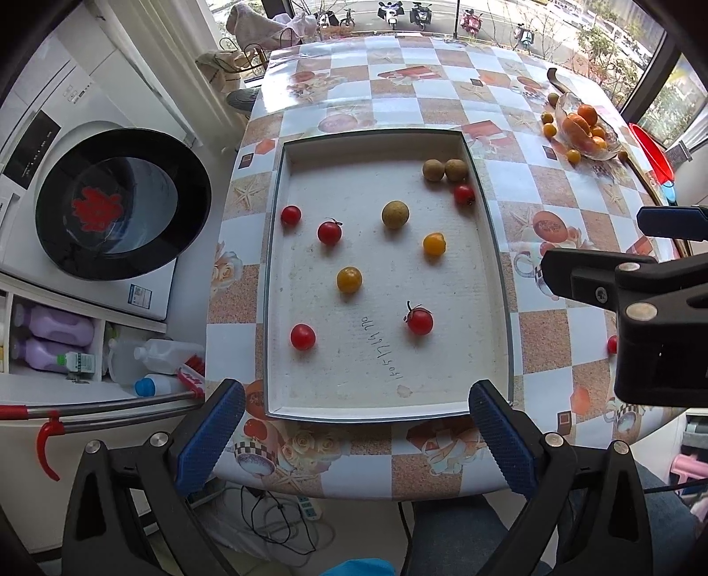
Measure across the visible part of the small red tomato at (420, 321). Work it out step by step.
True size ≈ 2.4 cm
Edges: (406, 315), (432, 326)
Size in pixels = √((432 − 406)² + (326 − 315)²) = 28 px
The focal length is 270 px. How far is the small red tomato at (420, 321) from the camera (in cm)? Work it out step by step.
Depth = focal length × true size ÷ size in pixels = 270 × 2.4 ÷ 28 = 23.1 cm
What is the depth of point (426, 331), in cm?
22.9
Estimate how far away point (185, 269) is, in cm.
90.7
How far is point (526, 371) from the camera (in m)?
0.225
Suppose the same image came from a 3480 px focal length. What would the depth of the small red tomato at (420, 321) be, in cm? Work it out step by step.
Depth = focal length × true size ÷ size in pixels = 3480 × 2.4 ÷ 28 = 298.3 cm
